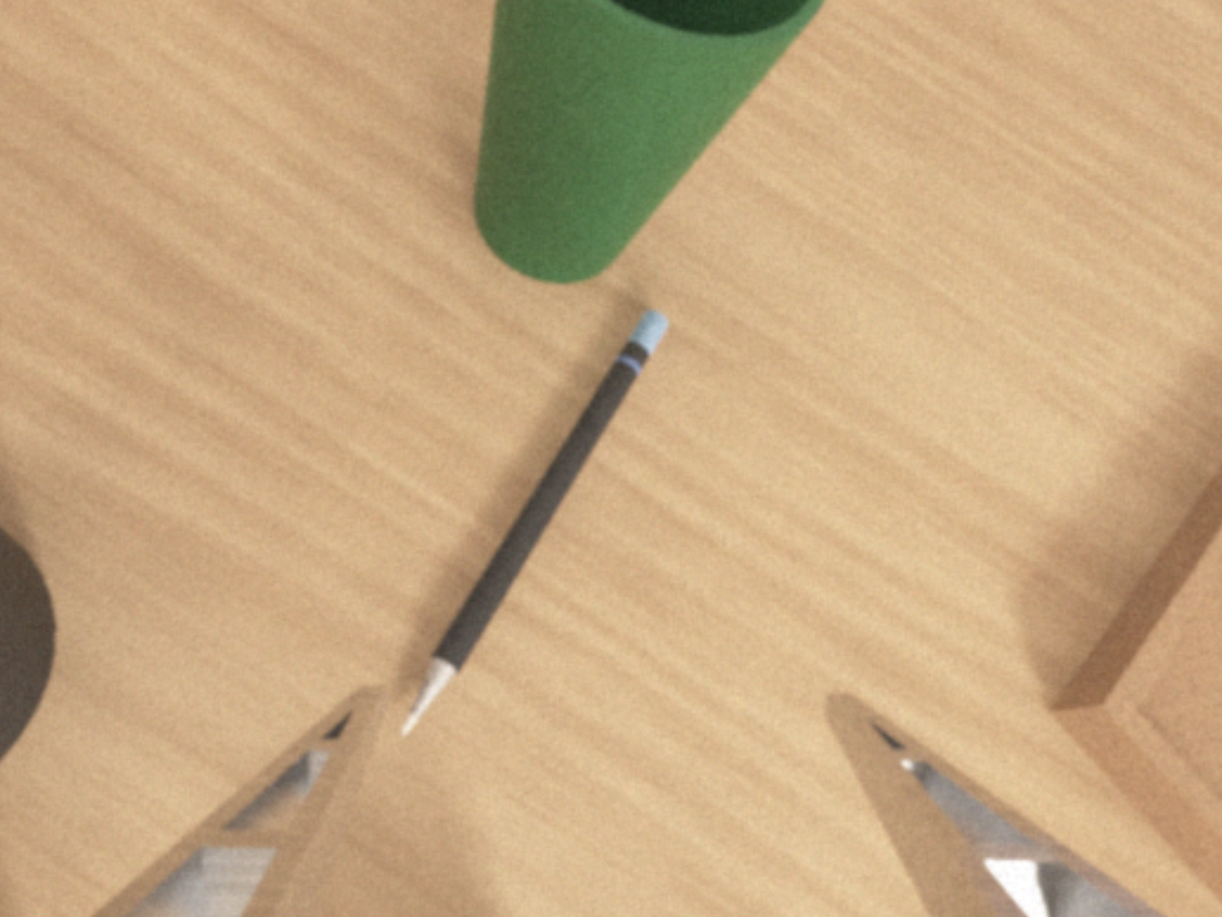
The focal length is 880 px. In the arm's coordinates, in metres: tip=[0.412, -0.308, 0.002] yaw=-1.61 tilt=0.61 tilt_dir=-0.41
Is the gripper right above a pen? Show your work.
Pen: at (536, 515)
Spot straight below the gripper: (526, 723)
Error right in the image: about 0.000 m
Error up in the image: about 0.050 m
Image right, in the arm's axes = (cos(yaw), sin(yaw)) = (cos(-1.61), sin(-1.61)) = (-0.039, -0.999)
Image up, in the arm's axes = (-sin(yaw), cos(yaw)) = (0.999, -0.039)
Move = error right * image right + error up * image up = 0.000 * (-0.039, -0.999) + 0.050 * (0.999, -0.039) = (0.050, -0.002) m
Target = tip + move = (0.412, -0.308) + (0.050, -0.002) = (0.462, -0.310) m
Length of the move = sqrt(0.050^2 + (-0.002)^2) = 0.050 m
Lined up (within 0.02 m)? 0.050 >= 0.02, so no
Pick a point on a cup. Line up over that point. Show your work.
Cup: at (614, 74)
Spot straight below the gripper: (526, 723)
Error right in the image: about -0.006 m (as if seen from straight overhead; perspective puts the point's pixel right of the landing spot)
Error up in the image: about 0.116 m
Image right, in the arm's axes = (cos(yaw), sin(yaw)) = (cos(-1.61), sin(-1.61)) = (-0.039, -0.999)
Image up, in the arm's axes = (-sin(yaw), cos(yaw)) = (0.999, -0.039)
Move = error right * image right + error up * image up = -0.006 * (-0.039, -0.999) + 0.116 * (0.999, -0.039) = (0.116, 0.001) m
Target = tip + move = (0.412, -0.308) + (0.116, 0.001) = (0.528, -0.307) m
Length of the move = sqrt(0.116^2 + 0.001^2) = 0.116 m
Lined up to begin with (within 0.02 m)? 0.116 >= 0.02, so no
